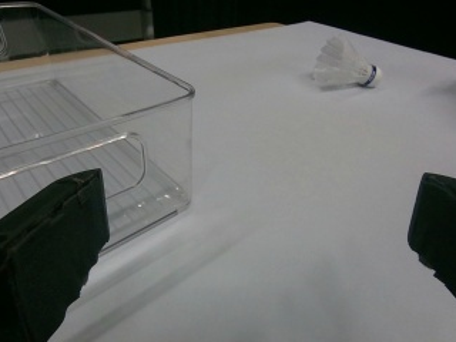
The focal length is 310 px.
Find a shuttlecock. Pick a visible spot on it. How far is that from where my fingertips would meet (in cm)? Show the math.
Where the fingertips would meet: at (255, 191), depth ≈ 11.4 cm
Shuttlecock: at (344, 66), depth ≈ 36.1 cm
Ahead = object depth - fingertip depth = 36.1 - 11.4 = 24.7 cm
Right of the fingertips ≈ 12.4 cm
Down from the fingertips ≈ -13.1 cm
Straight-line distance = √(ahead² + right² + down²) = √(24.7² + 12.4² + (-13.1)²) = 30.6 cm
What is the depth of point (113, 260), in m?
0.167
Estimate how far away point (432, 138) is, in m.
0.301
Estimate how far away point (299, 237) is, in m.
0.190
